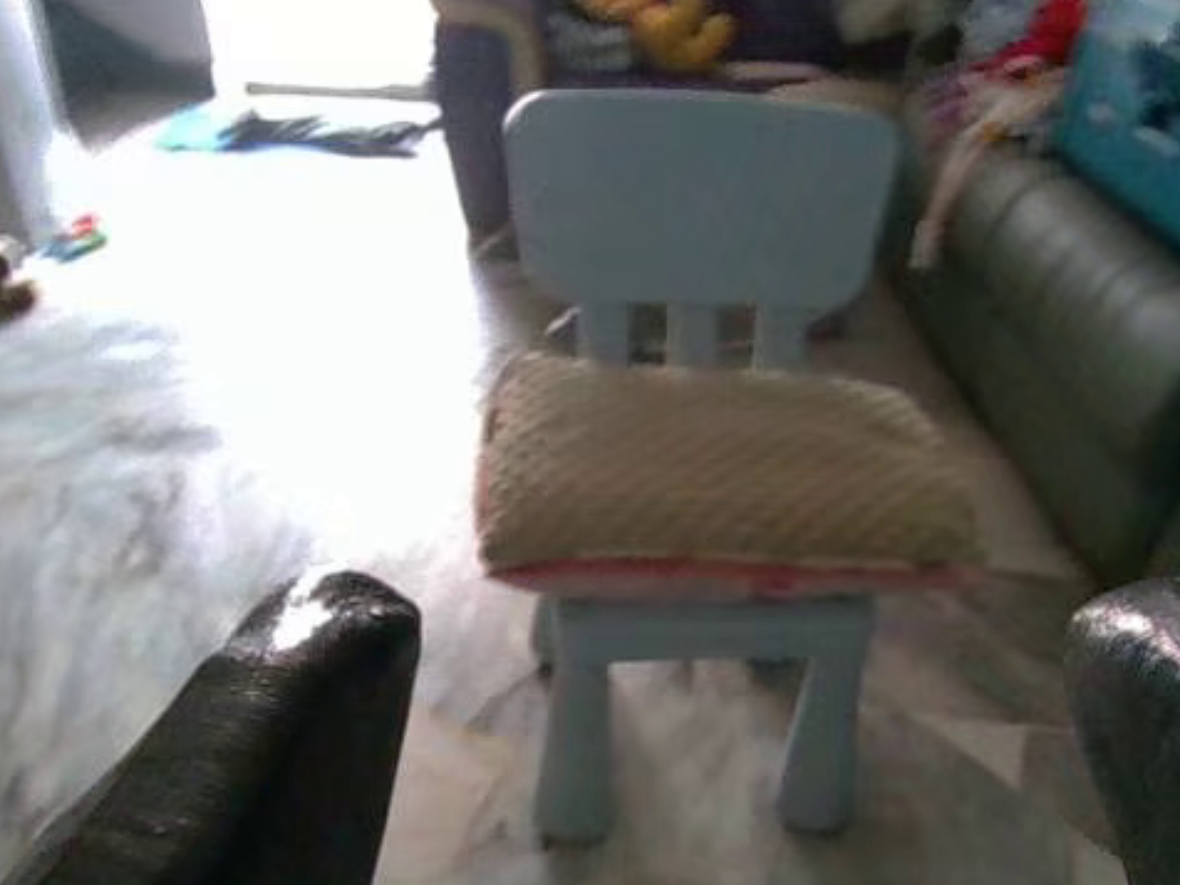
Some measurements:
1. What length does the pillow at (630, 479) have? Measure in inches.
around 17.0 inches
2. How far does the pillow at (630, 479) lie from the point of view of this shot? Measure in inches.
around 33.7 inches
